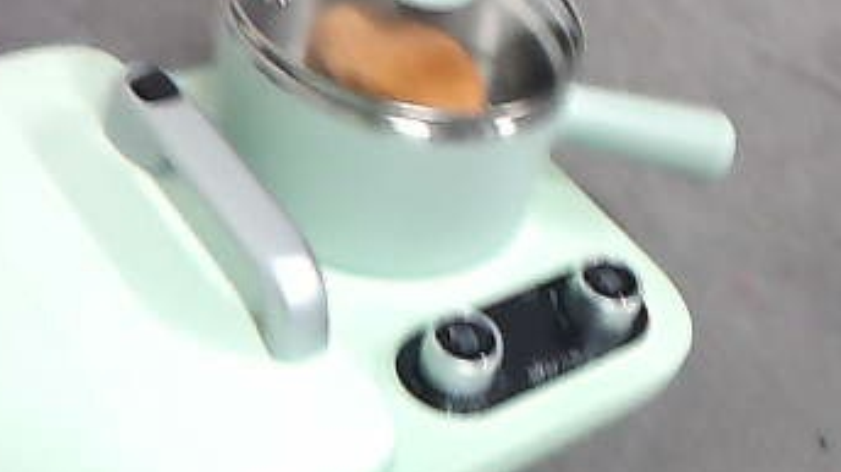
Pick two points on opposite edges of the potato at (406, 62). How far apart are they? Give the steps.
Real size ≈ 7.6 cm
Endpoints: (310, 34), (488, 86)
Apparent size = √((488 − 310)² + (86 − 34)²) = 185 px
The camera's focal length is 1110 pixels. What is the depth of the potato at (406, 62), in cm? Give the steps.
Distance = focal length × real size ÷ apparent size = 1110 × 7.6 ÷ 185 = 45.6 cm
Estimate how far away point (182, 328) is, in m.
0.404
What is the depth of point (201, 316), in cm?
41.0
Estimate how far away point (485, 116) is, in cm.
43.2
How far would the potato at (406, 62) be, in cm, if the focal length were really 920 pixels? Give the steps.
Distance = focal length × real size ÷ apparent size = 920 × 7.6 ÷ 185 = 37.8 cm
